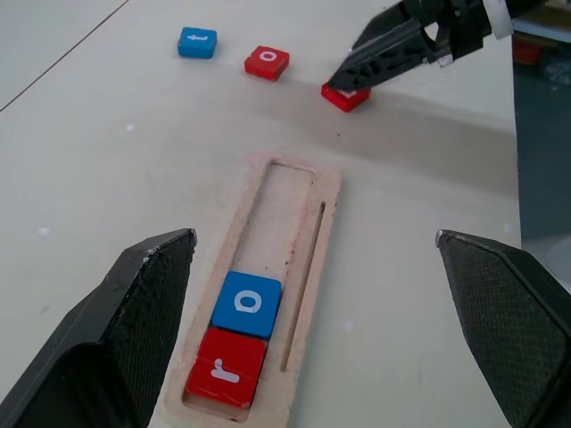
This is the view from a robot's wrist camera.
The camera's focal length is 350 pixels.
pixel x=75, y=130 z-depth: 25 cm
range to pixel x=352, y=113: 28 cm
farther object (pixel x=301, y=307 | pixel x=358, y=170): pixel x=358, y=170
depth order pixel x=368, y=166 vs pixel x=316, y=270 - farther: pixel x=368, y=166
